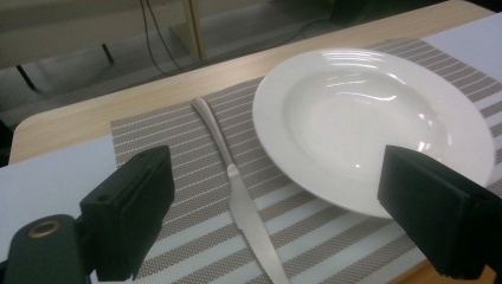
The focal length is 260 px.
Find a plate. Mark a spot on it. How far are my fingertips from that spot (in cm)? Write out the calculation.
Where the fingertips would meet: pixel (273, 159), depth ≈ 11.4 cm
Plate: pixel (347, 102), depth ≈ 28.8 cm
Ahead = object depth − fingertip depth = 28.8 − 11.4 = 17.4 cm
Right of the fingertips ≈ 9.9 cm
Down from the fingertips ≈ -5.2 cm
Total distance = √(ahead² + right² + down²) = √(17.4² + 9.9² + (-5.2)²) = 20.7 cm
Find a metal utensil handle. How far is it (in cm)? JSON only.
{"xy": [199, 103], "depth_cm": 29.1}
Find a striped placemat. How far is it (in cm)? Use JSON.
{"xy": [339, 245], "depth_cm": 19.7}
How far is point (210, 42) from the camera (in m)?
1.435
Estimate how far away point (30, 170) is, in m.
0.241
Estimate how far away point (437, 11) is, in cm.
47.9
